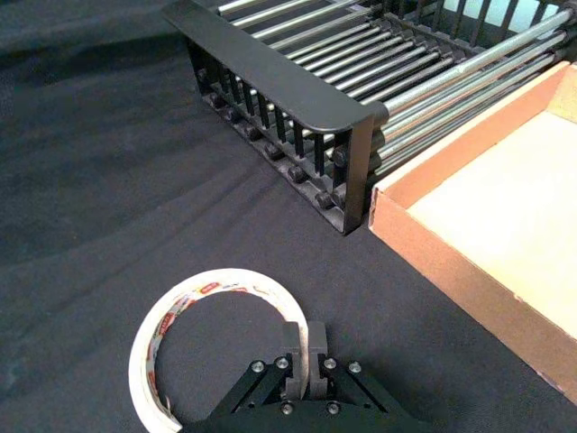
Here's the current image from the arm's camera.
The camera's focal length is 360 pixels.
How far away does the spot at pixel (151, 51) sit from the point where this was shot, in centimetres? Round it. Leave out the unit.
43

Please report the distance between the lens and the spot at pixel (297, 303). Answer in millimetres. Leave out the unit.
190

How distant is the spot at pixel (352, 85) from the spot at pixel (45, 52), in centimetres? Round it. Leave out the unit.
42

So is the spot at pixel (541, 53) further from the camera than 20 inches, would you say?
no

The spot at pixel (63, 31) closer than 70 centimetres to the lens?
yes

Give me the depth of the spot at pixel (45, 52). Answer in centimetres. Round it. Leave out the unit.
47

